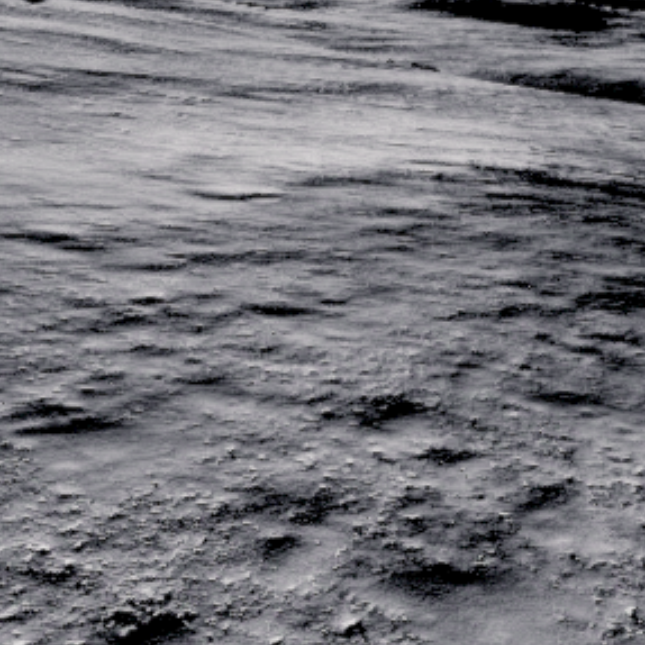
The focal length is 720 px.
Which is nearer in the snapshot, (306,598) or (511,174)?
(306,598)

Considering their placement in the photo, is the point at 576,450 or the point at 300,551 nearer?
the point at 300,551

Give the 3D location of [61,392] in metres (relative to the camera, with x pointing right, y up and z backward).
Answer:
(-2.88, -0.83, -8.35)

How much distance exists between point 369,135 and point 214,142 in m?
6.17

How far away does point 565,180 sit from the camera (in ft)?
72.9

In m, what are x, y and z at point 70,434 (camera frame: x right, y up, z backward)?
(-2.54, -1.18, -7.54)

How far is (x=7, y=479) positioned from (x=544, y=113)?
35471mm

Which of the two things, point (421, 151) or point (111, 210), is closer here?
point (111, 210)

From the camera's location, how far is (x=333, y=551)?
6.03 m

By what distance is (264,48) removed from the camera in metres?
60.0

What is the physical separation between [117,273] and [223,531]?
666 centimetres

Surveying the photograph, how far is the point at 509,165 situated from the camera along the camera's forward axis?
23411 millimetres

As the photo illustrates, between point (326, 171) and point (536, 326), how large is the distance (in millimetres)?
10358

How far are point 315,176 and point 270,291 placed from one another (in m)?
8.52

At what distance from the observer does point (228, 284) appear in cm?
1184

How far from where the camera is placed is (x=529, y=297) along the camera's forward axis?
486 inches

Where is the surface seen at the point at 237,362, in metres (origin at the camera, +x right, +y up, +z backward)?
(-1.05, -0.55, -9.28)

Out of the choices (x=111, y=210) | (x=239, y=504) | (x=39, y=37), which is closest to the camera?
(x=239, y=504)

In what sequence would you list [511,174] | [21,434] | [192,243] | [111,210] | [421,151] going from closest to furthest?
[21,434]
[192,243]
[111,210]
[511,174]
[421,151]

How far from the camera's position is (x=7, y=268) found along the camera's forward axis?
11.7 metres

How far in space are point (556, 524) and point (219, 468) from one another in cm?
334

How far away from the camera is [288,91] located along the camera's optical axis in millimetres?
36059

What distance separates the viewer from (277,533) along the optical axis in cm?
621
